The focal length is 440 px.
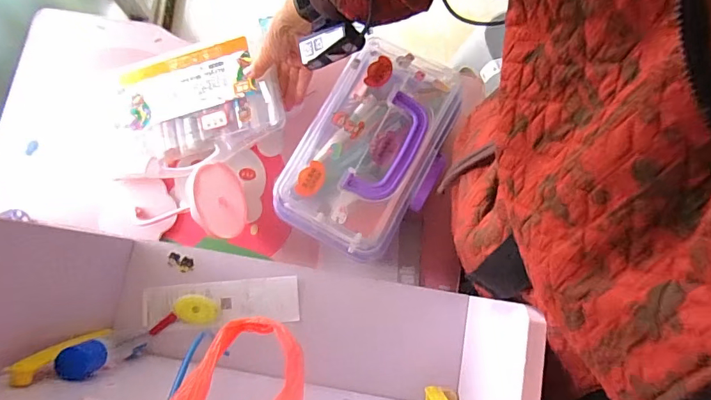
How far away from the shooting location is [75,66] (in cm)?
67.2

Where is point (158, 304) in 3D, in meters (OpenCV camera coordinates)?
(-0.217, 0.115, 0.482)

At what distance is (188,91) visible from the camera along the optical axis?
0.603 metres

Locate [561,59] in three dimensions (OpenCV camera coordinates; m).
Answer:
(0.089, -0.061, 0.190)

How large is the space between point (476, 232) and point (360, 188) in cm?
18.8

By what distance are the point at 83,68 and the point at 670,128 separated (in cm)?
76.2

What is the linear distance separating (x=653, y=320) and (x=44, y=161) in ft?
2.518

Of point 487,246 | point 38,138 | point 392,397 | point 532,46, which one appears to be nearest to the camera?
point 532,46

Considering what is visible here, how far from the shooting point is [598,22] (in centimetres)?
16.8

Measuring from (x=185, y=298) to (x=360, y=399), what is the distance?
213 mm

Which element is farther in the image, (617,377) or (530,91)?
(530,91)

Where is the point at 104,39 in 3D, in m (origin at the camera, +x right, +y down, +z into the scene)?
(-0.391, -0.250, 0.684)

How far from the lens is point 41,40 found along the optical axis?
0.689 metres

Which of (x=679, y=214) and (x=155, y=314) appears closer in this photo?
(x=679, y=214)

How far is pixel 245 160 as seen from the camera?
63.3 cm

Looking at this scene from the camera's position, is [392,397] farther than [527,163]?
Yes

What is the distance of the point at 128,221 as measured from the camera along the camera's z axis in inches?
24.51

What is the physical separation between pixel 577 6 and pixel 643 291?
114 mm

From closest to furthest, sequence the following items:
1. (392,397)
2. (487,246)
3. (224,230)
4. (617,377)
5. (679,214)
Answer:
(679,214) < (617,377) < (487,246) < (392,397) < (224,230)

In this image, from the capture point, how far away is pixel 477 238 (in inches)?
13.06

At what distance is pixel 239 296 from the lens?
0.480 metres

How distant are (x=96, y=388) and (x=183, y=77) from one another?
413mm

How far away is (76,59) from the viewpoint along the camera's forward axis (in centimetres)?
67.5
